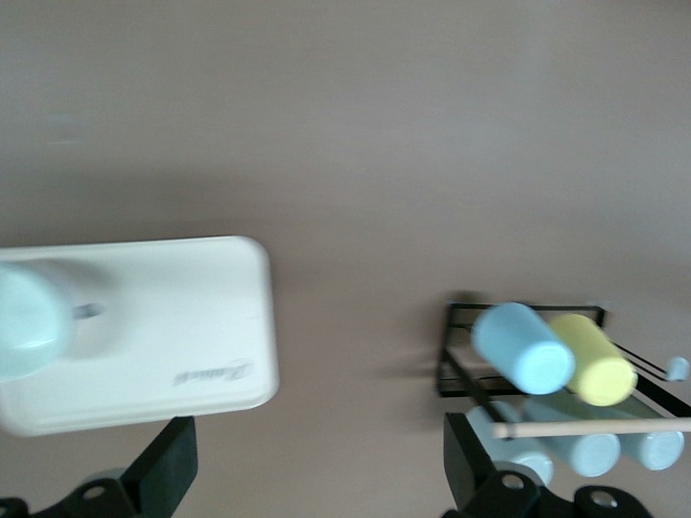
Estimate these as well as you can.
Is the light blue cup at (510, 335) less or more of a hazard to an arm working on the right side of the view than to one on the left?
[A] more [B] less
[A]
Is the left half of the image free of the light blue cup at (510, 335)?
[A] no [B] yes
[B]
